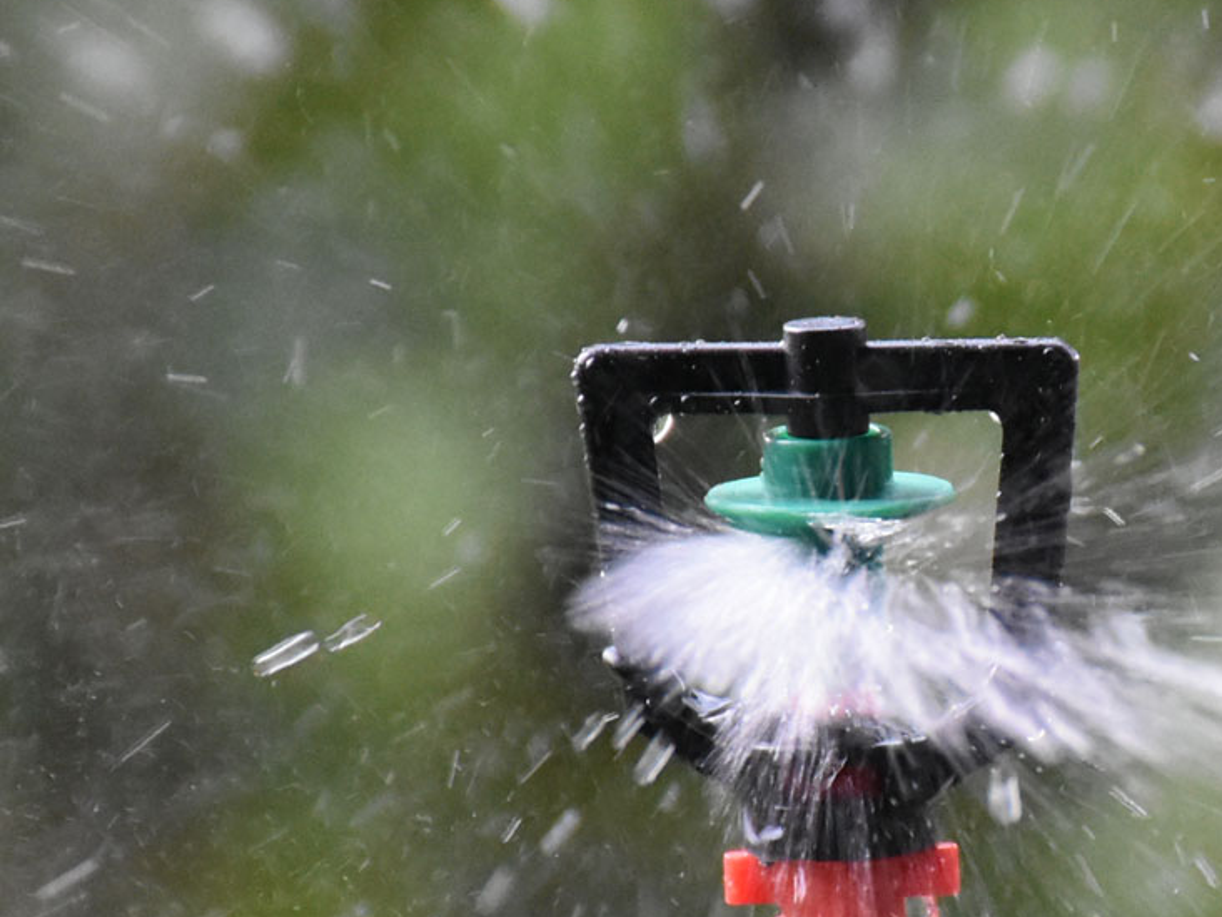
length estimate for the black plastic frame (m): 0.033
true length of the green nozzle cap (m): 0.016
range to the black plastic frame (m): 0.181
